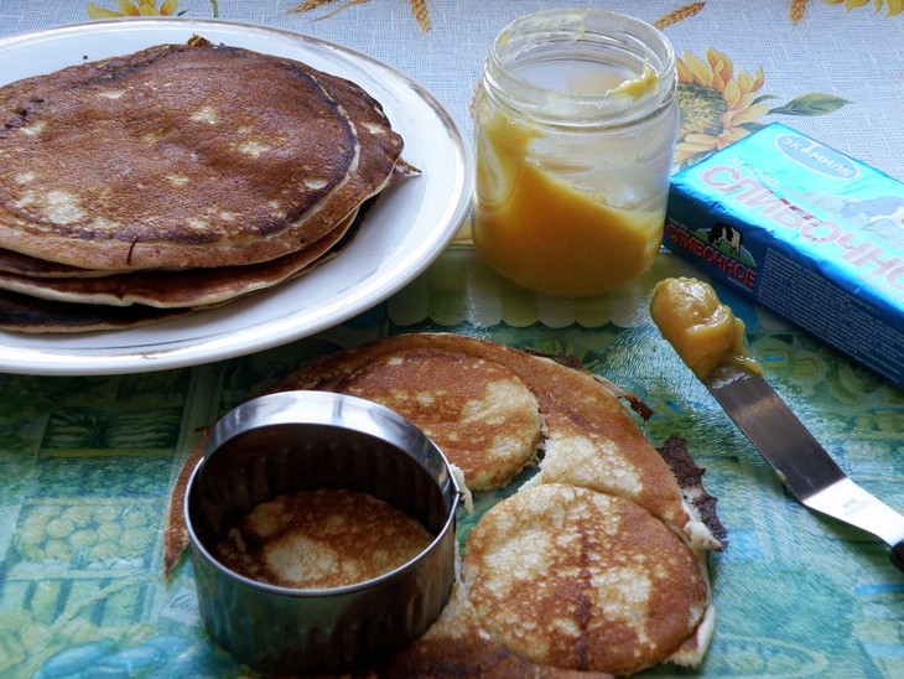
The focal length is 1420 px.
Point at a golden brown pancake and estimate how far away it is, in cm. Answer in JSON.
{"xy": [551, 527], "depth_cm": 42.1}
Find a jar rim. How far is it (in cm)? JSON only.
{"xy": [596, 46], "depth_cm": 51.1}
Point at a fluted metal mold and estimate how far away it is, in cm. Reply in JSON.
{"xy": [305, 464], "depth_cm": 42.1}
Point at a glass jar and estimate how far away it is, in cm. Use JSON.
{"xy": [573, 151], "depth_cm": 47.5}
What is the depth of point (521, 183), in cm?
48.8
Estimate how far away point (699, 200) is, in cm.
51.4
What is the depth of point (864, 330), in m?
0.477
